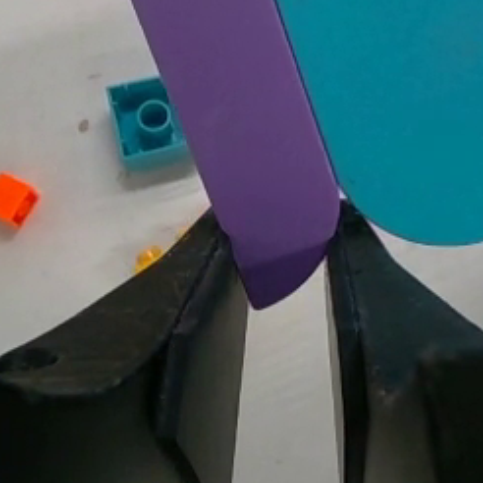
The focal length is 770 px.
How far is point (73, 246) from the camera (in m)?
0.302
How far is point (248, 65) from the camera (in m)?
0.110
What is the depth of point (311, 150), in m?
0.115
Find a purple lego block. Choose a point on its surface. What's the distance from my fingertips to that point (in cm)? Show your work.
Where the fingertips would meet: at (283, 215), depth ≈ 14.9 cm
Purple lego block: at (205, 6), depth ≈ 10.7 cm
Forward = object depth - fingertip depth = 10.7 - 14.9 = -4.2 cm
Right of the fingertips ≈ -0.9 cm
Down from the fingertips ≈ -3.3 cm
Distance = √(forward² + right² + down²) = √((-4.2)² + (-0.9)² + (-3.3)²) = 5.4 cm
